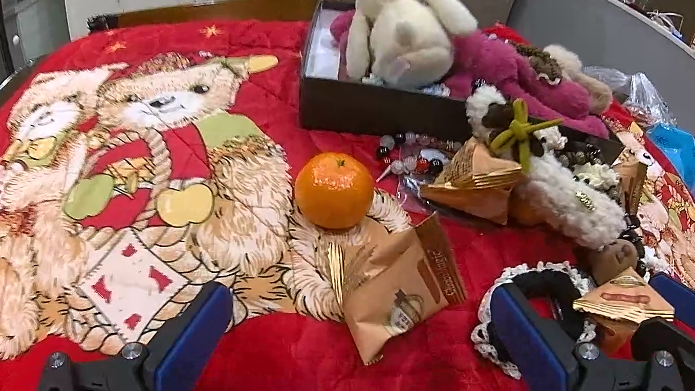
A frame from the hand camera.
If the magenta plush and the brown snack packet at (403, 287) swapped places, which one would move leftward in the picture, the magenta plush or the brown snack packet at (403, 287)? the magenta plush
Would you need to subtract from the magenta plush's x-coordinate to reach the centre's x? yes
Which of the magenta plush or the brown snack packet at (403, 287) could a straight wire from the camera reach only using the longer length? the magenta plush
